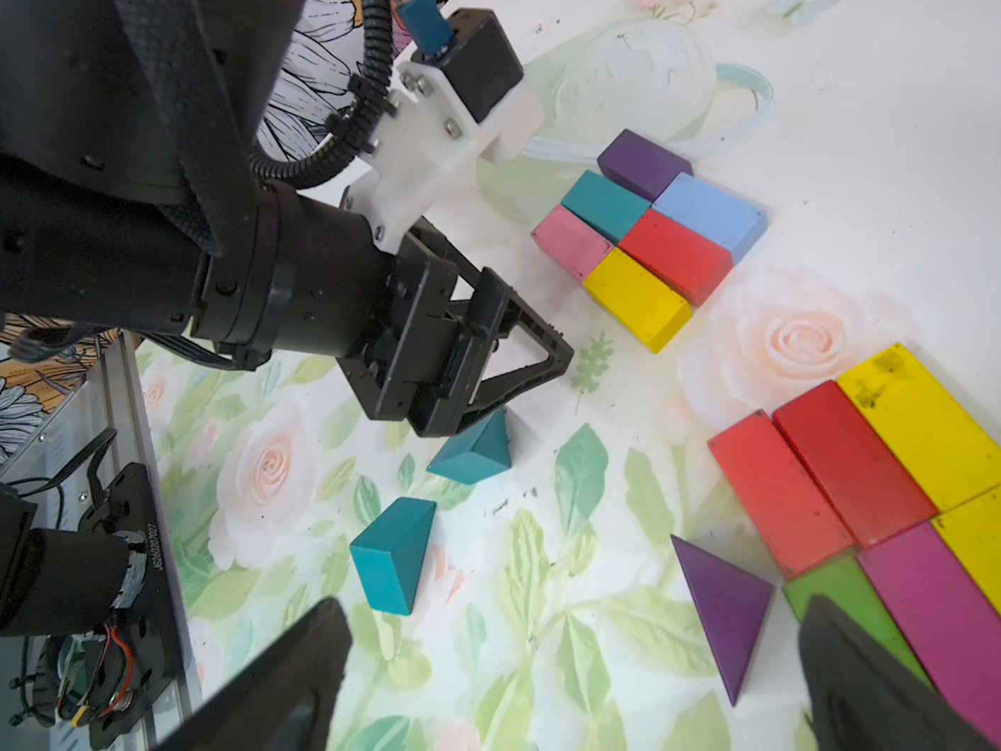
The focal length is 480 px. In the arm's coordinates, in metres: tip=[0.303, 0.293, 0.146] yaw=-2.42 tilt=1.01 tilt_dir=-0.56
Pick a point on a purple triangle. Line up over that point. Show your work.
Purple triangle: pixel (724, 600)
Where the gripper would land: (702, 616)
Gap right in the image ≈ 0.014 m
Gap up in the image ≈ 0.005 m
Image right, in the arm's axes = (cos(yaw), sin(yaw)) = (cos(-2.42), sin(-2.42)) = (-0.751, -0.661)
Image up, in the arm's axes = (-sin(yaw), cos(yaw)) = (0.661, -0.751)
Move = gap right × image right + gap up × image up = 0.014 × (-0.751, -0.661) + 0.005 × (0.661, -0.751) = (-0.007, -0.013) m
New position = tip + move = (0.303, 0.293) + (-0.007, -0.013) = (0.296, 0.280) m
Length of the move = √((-0.007)² + (-0.013)²) = 0.015 m
Already lined up (within 0.02 m)? 0.015 < 0.02, so yes
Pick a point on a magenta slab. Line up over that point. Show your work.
Magenta slab: pixel (956, 630)
Where the gripper would land: (702, 616)
Gap right in the image ≈ 0.087 m
Gap up in the image ≈ -0.002 m
Image right, in the arm's axes = (cos(yaw), sin(yaw)) = (cos(-2.42), sin(-2.42)) = (-0.751, -0.661)
Image up, in the arm's axes = (-sin(yaw), cos(yaw)) = (0.661, -0.751)
Move = gap right × image right + gap up × image up = 0.087 × (-0.751, -0.661) + (-0.002) × (0.661, -0.751) = (-0.067, -0.056) m
New position = tip + move = (0.303, 0.293) + (-0.067, -0.056) = (0.236, 0.237) m
Length of the move = √((-0.067)² + (-0.056)²) = 0.087 m
Already lined up (within 0.02 m)? 0.087 ≥ 0.02, so no
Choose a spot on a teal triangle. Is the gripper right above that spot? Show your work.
Teal triangle: pixel (473, 449)
Where the gripper would land: (702, 616)
Gap right in the image ≈ -0.106 m
Gap up in the image ≈ 0.072 m
Image right, in the arm's axes = (cos(yaw), sin(yaw)) = (cos(-2.42), sin(-2.42)) = (-0.751, -0.661)
Image up, in the arm's axes = (-sin(yaw), cos(yaw)) = (0.661, -0.751)
Move = gap right × image right + gap up × image up = -0.106 × (-0.751, -0.661) + 0.072 × (0.661, -0.751) = (0.127, 0.016) m
New position = tip + move = (0.303, 0.293) + (0.127, 0.016) = (0.430, 0.309) m
Length of the move = √(0.127² + 0.016²) = 0.128 m
Lined up (within 0.02 m)? 0.128 ≥ 0.02, so no
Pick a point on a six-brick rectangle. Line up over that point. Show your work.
Six-brick rectangle: pixel (646, 236)
Where the gripper would land: (702, 616)
Gap right in the image ≈ -0.008 m
Gap up in the image ≈ 0.183 m
Image right, in the arm's axes = (cos(yaw), sin(yaw)) = (cos(-2.42), sin(-2.42)) = (-0.751, -0.661)
Image up, in the arm's axes = (-sin(yaw), cos(yaw)) = (0.661, -0.751)
Move = gap right × image right + gap up × image up = -0.008 × (-0.751, -0.661) + 0.183 × (0.661, -0.751) = (0.127, -0.132) m
New position = tip + move = (0.303, 0.293) + (0.127, -0.132) = (0.430, 0.161) m
Length of the move = √(0.127² + (-0.132)²) = 0.183 m
Already lined up (within 0.02 m)? 0.183 ≥ 0.02, so no
